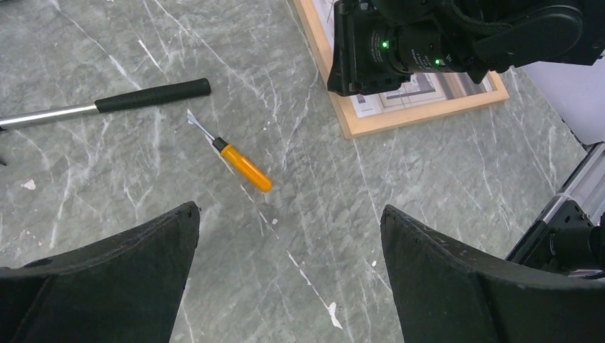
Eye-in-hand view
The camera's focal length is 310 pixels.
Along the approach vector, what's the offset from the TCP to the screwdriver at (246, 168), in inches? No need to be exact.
6
